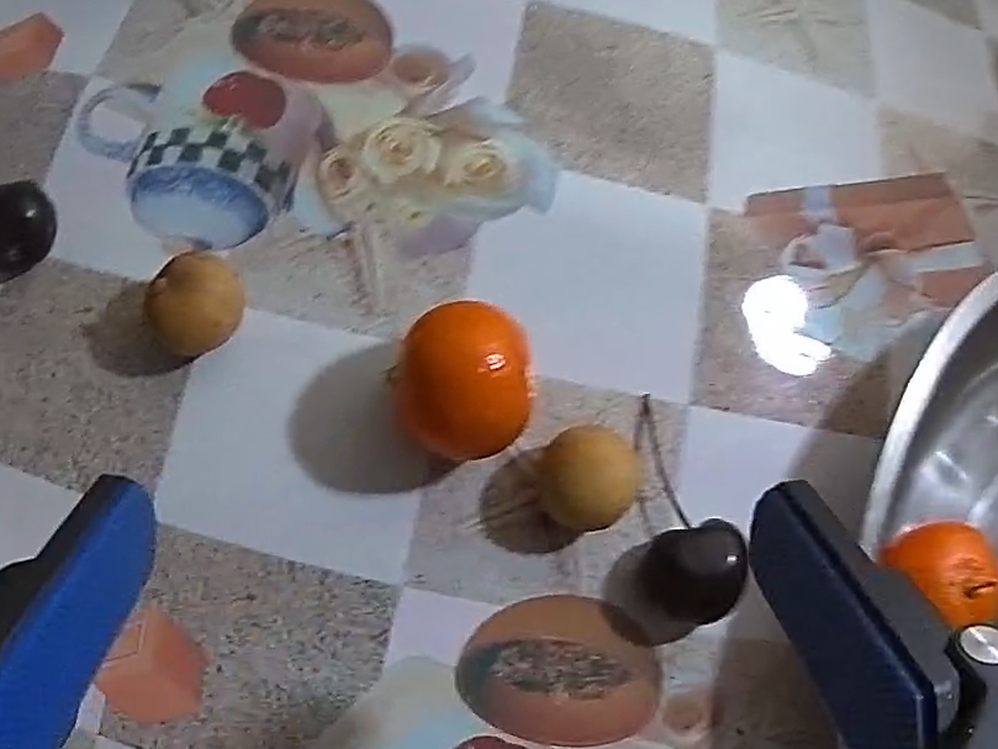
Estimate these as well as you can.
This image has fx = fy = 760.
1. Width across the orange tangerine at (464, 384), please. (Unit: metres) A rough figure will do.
Something like 0.03 metres.
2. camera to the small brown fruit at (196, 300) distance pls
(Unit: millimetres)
That's 178 millimetres.
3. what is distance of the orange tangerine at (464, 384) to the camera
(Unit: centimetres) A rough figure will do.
Roughly 16 centimetres from the viewpoint.
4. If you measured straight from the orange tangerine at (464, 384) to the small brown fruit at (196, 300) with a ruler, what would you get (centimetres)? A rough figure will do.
That's roughly 7 centimetres.
